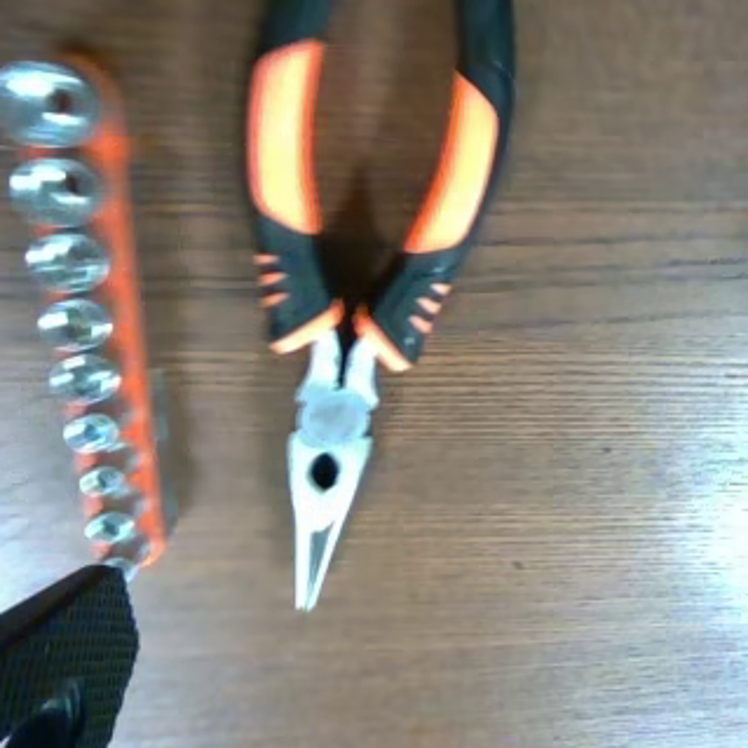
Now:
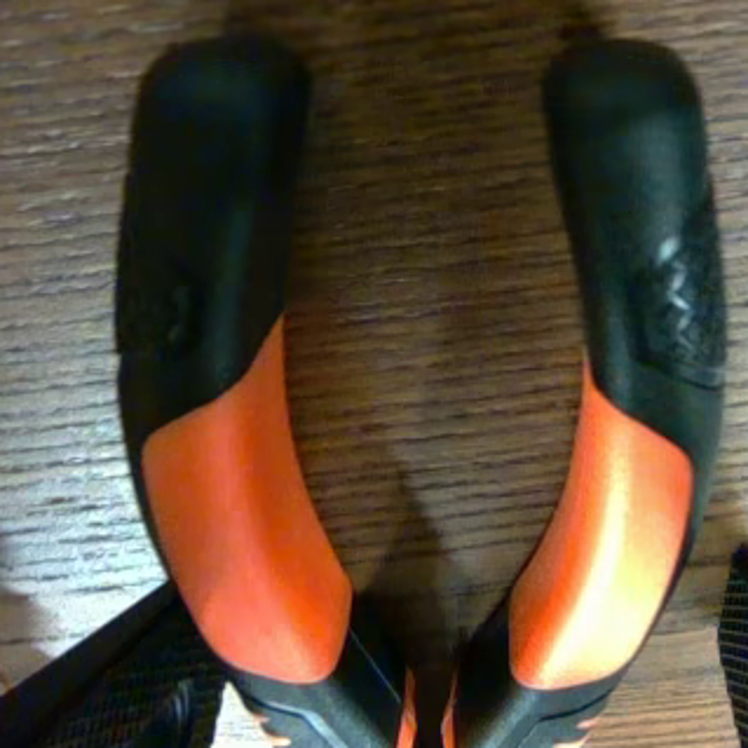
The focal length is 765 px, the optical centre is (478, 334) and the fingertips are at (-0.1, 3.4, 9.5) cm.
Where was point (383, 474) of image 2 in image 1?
[349, 156]
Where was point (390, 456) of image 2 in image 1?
[356, 146]
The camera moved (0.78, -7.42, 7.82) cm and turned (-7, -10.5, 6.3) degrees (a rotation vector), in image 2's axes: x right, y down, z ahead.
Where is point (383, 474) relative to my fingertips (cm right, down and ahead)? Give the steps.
Same point in image 1: (349, 156)
Lens distortion: small
With the camera's turn undone = (349, 156) rotated by (7, 10.5, -6.3) degrees = (464, 66)
Parallax in y = 66 − 474 = -408 px
Pixels from centre = 66 − 334 = -268 px
Depth = (focal length × move down − pixels from centre × move ahead) / parallax = (765 × (-7.42) − (-268) × 7.82) / (-408) = (-5676.3 − (-2095.76)) / (-408) = -3580.54 / (-408) = 8.8 cm
Right of the camera = (x − centre x) × depth / focal length = (383 − 478) × 8.8 / 765 = -1.1 cm
Down from the camera = (y − centre y) × depth / focal length = (474 − 334) × 8.8 / 765 = 1.6 cm
Offset = (right, down, depth) − fingertips = (-1.1, 1.6, 8.8) − (-0.1, 3.4, 9.5) = (-1.0, -1.8, -0.7) cm
Would the fingertips close on that exact spot? no
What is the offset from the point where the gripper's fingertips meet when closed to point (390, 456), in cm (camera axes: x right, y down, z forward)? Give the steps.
Same point in image 1: (356, 146)
Lens distortion: small
With the camera's turn undone = (356, 146) rotated by (7, 10.5, -6.3) degrees = (470, 54)
Parallax in y = 54 − 456 = -402 px
Pixels from centre = 54 − 334 = -280 px
Depth = (focal length × move down − pixels from centre × move ahead) / parallax = (765 × (-7.42) − (-280) × 7.82) / (-402) = (-5676.3 − (-2189.6)) / (-402) = -3486.7 / (-402) = 8.7 cm
Right of the camera = (x − centre x) × depth / focal length = (390 − 478) × 8.7 / 765 = -1.0 cm
Down from the camera = (y − centre y) × depth / focal length = (456 − 334) × 8.7 / 765 = 1.4 cm
Offset = (right, down, depth) − fingertips = (-1.0, 1.4, 8.7) − (-0.1, 3.4, 9.5) = (-0.9, -2.0, -0.8) cm
Would the fingertips close on that exact spot? no
